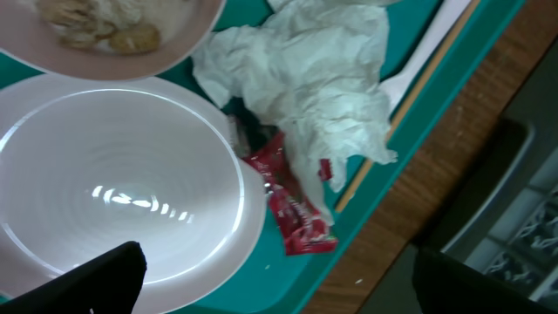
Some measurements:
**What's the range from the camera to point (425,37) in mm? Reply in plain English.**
The camera sees point (425,37) at a depth of 210 mm.

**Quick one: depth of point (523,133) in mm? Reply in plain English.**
Point (523,133) is at a depth of 249 mm.

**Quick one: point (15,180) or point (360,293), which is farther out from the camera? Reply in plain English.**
Checking point (360,293) against point (15,180), the farther from the camera turns out to be point (360,293).

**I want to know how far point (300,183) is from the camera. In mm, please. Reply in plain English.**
The z-distance from the camera to point (300,183) is 158 mm.

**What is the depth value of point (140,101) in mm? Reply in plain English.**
The distance from the camera to point (140,101) is 175 mm.

